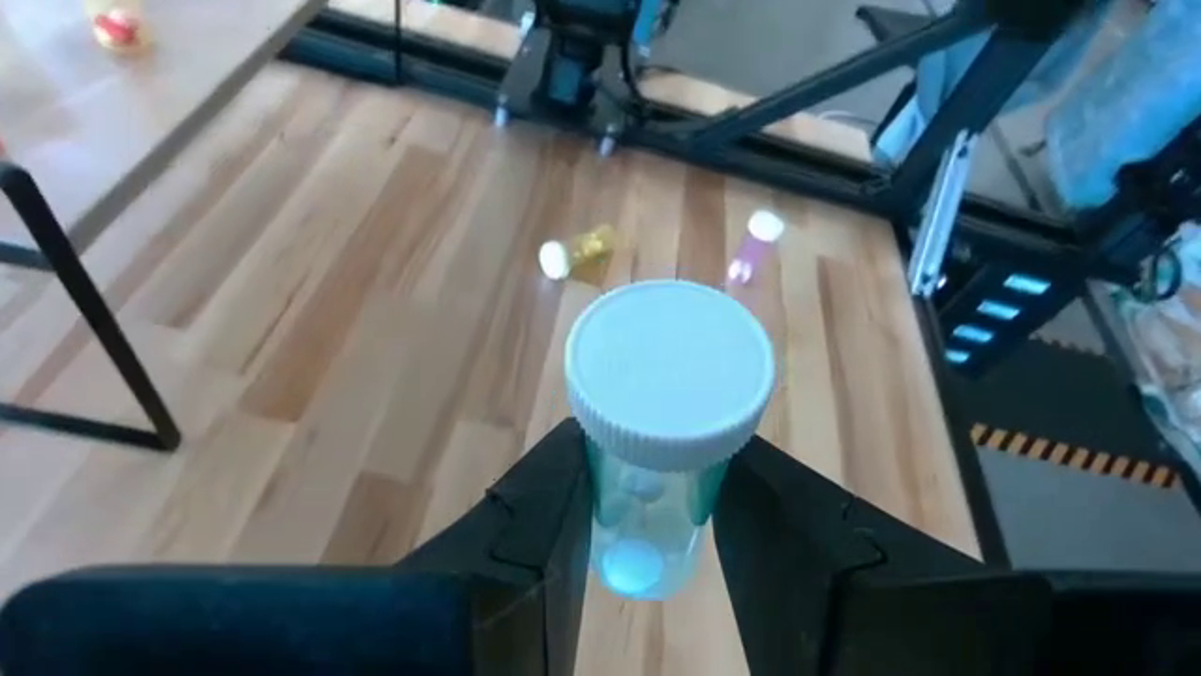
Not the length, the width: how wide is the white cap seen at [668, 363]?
1.0 in
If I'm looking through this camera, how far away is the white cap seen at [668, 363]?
3.0 in
